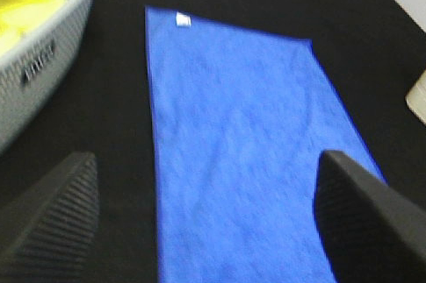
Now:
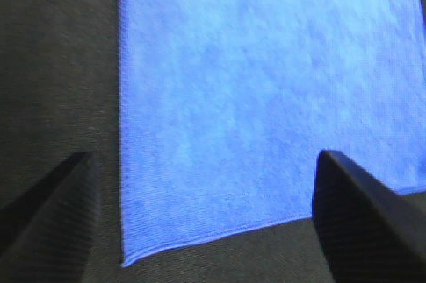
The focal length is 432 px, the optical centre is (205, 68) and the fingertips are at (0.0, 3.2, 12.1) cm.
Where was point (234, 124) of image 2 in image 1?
out of view
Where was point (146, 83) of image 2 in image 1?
out of view
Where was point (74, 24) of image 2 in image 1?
[128, 256]
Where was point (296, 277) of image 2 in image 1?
out of view
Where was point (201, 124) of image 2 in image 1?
out of view
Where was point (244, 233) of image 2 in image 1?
out of view
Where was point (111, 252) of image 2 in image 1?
out of view
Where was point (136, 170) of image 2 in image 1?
out of view
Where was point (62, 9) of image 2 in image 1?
[120, 247]
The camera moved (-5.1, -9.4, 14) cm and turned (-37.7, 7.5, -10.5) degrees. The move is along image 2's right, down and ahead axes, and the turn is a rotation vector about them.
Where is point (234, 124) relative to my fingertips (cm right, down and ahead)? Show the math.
Same point in image 1: out of view, so can't triangulate
Depth ≈ 30.4 cm
Right of the camera = (x − centre x) × depth ÷ focal length = (234 − 205) × 30.4 ÷ 432 = 2.0 cm
Down from the camera = (y − centre y) × depth ÷ focal length = (124 − 68) × 30.4 ÷ 432 = 3.9 cm
From the fingertips = (right, down, depth) − fingertips = (2.0, 3.9, 30.4) − (0.0, 3.2, 12.1) = (2.0, 0.7, 18.3) cm
Would closing now pinch that exact spot? no
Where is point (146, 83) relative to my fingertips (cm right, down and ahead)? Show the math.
Same point in image 1: out of view, so can't triangulate
Depth ≈ 27.4 cm
Right of the camera = (x − centre x) × depth ÷ focal length = (146 − 205) × 27.4 ÷ 432 = -3.7 cm
Down from the camera = (y − centre y) × depth ÷ focal length = (83 − 68) × 27.4 ÷ 432 = 1.0 cm
From the fingertips = (right, down, depth) − fingertips = (-3.7, 1.0, 27.4) − (0.0, 3.2, 12.1) = (-3.7, -2.2, 15.3) cm
Would closing now pinch that exact spot? no
